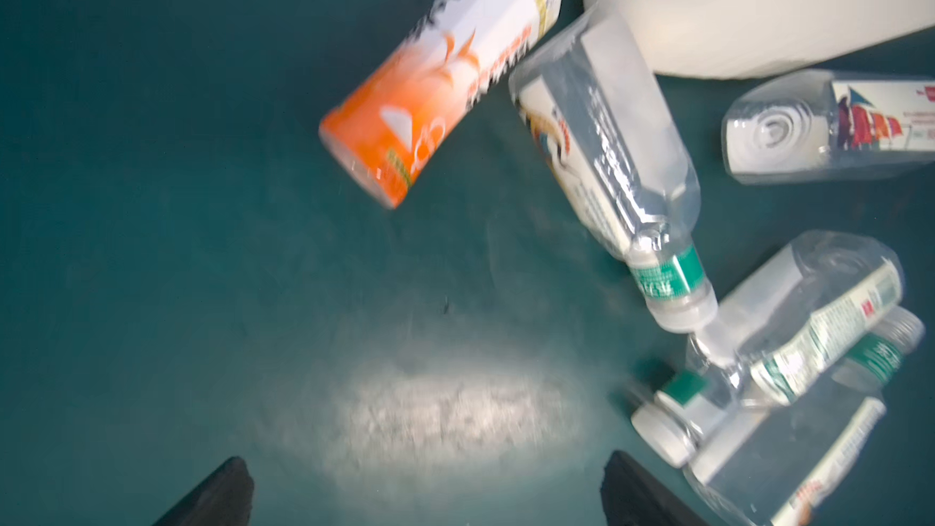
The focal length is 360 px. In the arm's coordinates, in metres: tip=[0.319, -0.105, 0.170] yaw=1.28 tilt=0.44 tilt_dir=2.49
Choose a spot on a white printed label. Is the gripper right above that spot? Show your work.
White printed label: pixel (795, 516)
Going straight down, the gripper lands at: (382, 322)
Gap right in the image ≈ 0.279 m
Gap up in the image ≈ -0.122 m
Image right, in the arm's axes = (cos(yaw), sin(yaw)) = (cos(1.28), sin(1.28)) = (0.287, 0.958)
Image up, in the arm's axes = (-sin(yaw), cos(yaw)) = (-0.958, 0.287)
Move = gap right × image right + gap up × image up = 0.279 × (0.287, 0.958) + (-0.122) × (-0.958, 0.287) = (0.197, 0.232) m
Goal = tip + move = (0.319, -0.105) + (0.197, 0.232) = (0.516, 0.127) m
Distance to move = √(0.197² + 0.232²) = 0.304 m
Lined up (within 0.02 m)? 0.304 ≥ 0.02, so no
